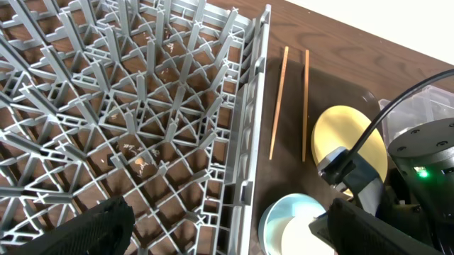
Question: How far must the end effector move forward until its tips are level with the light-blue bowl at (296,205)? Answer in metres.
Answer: 0.200 m.

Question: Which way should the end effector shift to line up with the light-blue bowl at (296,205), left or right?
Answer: Right.

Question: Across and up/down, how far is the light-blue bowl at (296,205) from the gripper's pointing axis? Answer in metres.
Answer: 0.107 m to the right, then 0.198 m down.

